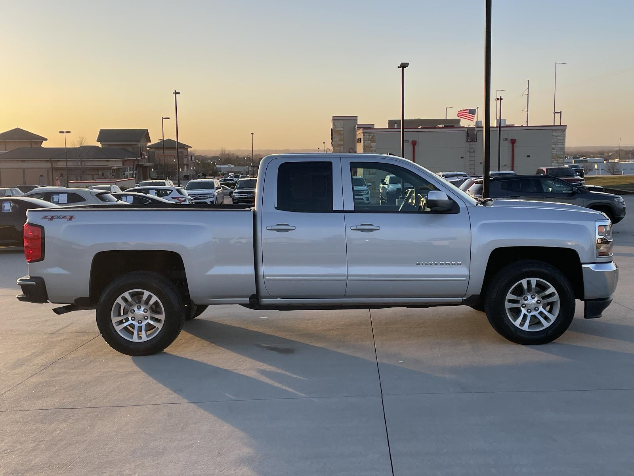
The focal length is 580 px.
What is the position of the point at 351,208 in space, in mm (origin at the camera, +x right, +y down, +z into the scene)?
(366, -315, 6148)

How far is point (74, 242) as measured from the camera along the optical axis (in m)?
6.09

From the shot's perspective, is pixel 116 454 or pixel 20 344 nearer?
pixel 116 454

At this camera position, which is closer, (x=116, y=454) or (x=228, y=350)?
(x=116, y=454)

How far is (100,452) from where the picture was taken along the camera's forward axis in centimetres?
407

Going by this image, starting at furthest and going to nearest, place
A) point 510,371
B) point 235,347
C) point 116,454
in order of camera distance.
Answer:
1. point 235,347
2. point 510,371
3. point 116,454

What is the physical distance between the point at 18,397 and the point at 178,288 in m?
1.99

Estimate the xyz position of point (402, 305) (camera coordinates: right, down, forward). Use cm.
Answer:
(94, 74, 630)

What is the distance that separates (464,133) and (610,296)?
169ft

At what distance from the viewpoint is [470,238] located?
20.0ft

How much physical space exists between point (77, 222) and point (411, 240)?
3.55 metres

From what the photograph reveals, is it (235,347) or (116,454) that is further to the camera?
(235,347)

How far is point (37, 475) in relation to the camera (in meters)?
3.78

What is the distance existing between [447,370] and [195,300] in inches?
108

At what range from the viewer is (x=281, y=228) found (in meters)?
6.05

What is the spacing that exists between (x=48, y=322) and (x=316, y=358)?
13.3ft

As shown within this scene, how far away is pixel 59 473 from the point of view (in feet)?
12.5

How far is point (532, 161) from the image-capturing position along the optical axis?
5612 centimetres

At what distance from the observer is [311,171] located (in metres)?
6.30

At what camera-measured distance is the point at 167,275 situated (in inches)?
253

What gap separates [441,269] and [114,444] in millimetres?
3593

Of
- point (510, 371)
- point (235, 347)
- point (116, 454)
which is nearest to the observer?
point (116, 454)

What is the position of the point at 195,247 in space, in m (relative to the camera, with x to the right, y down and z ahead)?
(-1.28, 0.10, 6.07)
